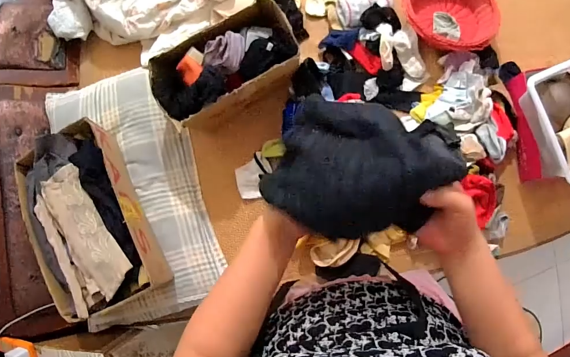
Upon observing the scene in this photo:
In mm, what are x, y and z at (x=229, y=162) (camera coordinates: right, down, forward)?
(-141, -39, 906)

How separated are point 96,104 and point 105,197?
0.330 meters

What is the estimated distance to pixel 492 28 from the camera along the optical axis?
0.803 meters

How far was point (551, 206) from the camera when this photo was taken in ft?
2.587

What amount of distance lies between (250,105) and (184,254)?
1.323 feet

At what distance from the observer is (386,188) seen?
30.9 centimetres

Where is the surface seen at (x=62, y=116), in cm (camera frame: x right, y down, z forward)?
(-65.9, -16.0, 88.4)

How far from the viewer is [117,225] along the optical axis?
0.721 meters

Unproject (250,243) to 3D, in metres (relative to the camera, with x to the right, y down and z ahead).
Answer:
(-0.042, 0.076, 0.417)

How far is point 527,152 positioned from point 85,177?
1.104m

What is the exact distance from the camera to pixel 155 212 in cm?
87.1

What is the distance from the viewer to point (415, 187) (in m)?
0.314

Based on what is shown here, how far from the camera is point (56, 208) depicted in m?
0.671

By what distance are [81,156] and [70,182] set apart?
7.2 cm

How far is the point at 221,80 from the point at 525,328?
69.7 cm

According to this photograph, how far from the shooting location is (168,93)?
758 mm

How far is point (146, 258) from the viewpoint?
0.714 m
